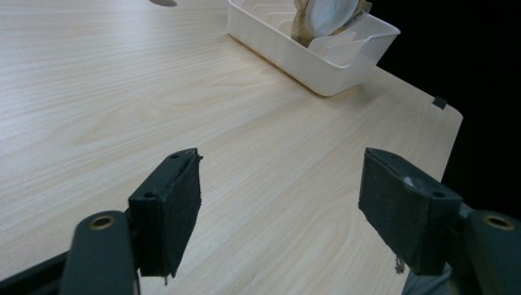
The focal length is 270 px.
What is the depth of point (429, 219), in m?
0.067
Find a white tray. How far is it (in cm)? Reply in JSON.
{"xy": [332, 65], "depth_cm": 32.3}
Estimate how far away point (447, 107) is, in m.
0.465
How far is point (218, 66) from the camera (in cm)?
35.2
